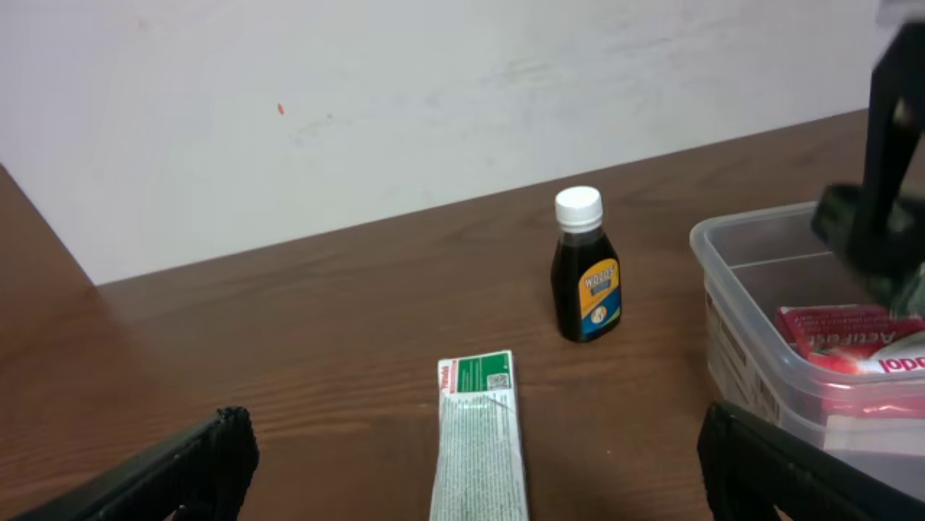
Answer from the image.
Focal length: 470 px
- tool tip to the container near (772, 269), distance please
A: 533 mm B: 263 mm
- B
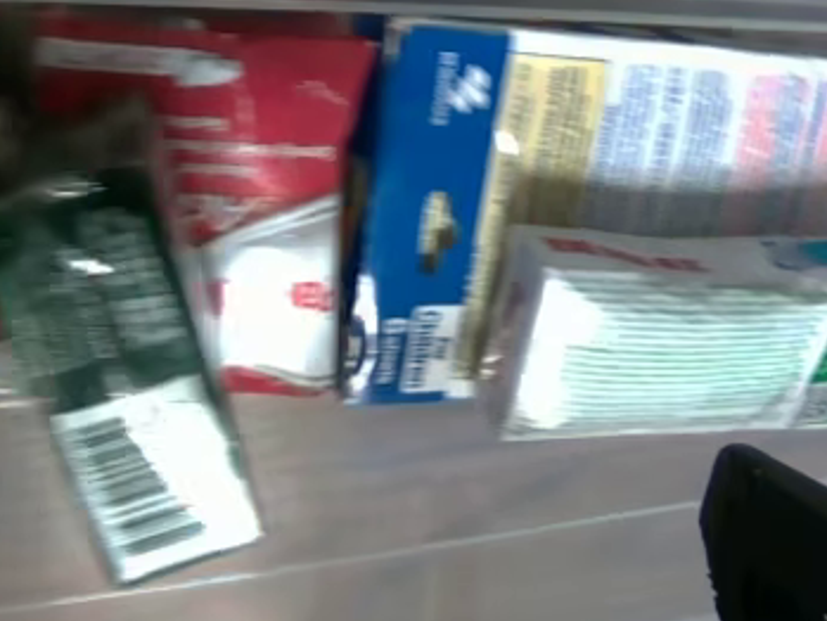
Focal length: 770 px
- tool tip to the container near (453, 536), distance please
A: 197 mm B: 110 mm
- A
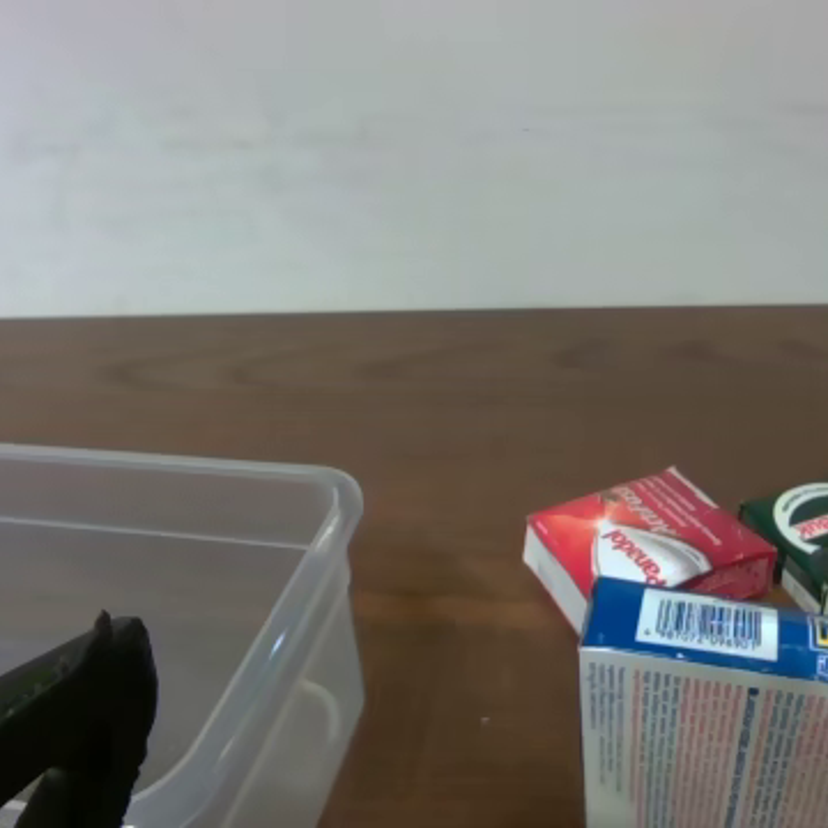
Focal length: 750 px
- tool tip to the blue-and-white box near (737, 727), distance please
A: 53 mm B: 242 mm C: 113 mm
- C
